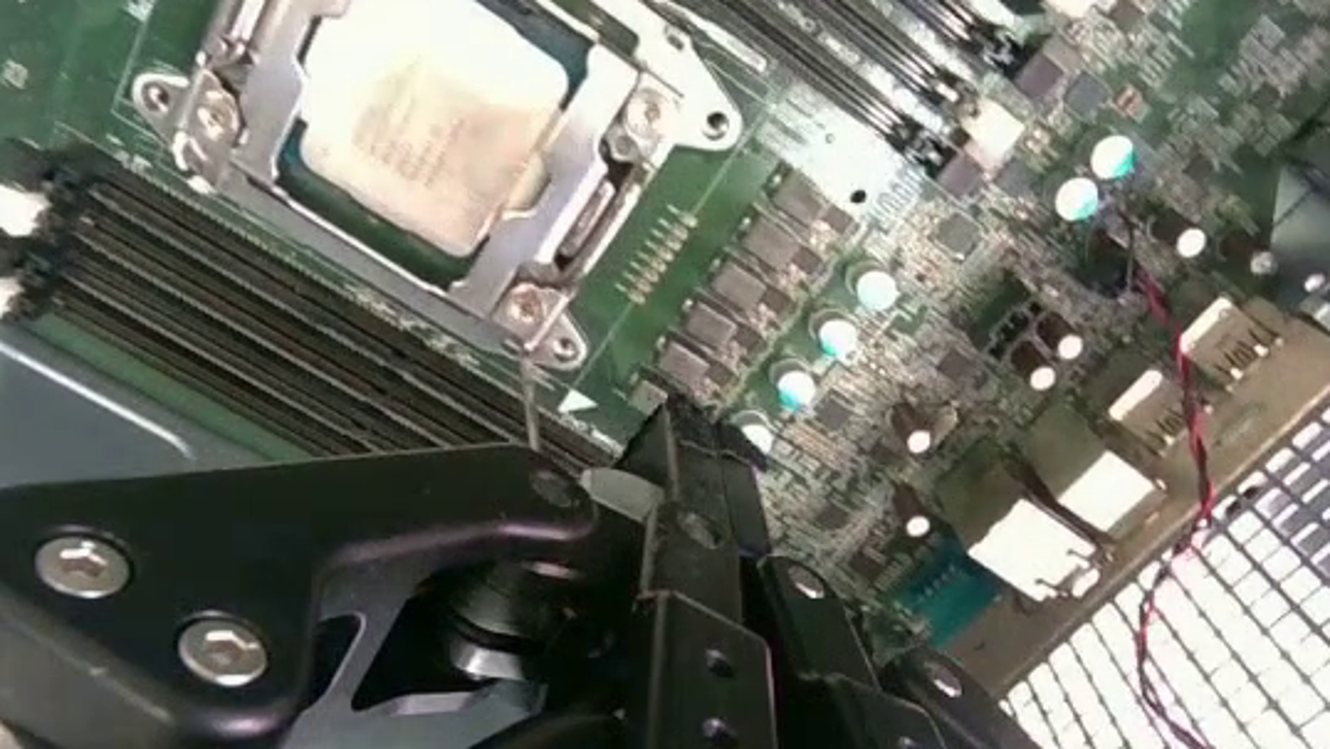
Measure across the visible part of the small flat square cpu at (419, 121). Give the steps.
True size ~ 4.4 cm
Edge pixels: (363, 206), (492, 13)
Apparent size = sqrt((492 - 363)**2 + (206 - 13)**2) = 232 px
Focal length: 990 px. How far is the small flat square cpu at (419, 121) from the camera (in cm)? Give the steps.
Distance = focal length * true size / apparent size = 990 * 4.4 / 232 = 18.8 cm
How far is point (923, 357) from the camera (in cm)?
21.4
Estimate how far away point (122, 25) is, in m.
0.18
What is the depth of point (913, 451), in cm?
21.3
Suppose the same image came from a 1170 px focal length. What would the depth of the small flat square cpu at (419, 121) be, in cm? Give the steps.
Distance = focal length * true size / apparent size = 1170 * 4.4 / 232 = 22.2 cm
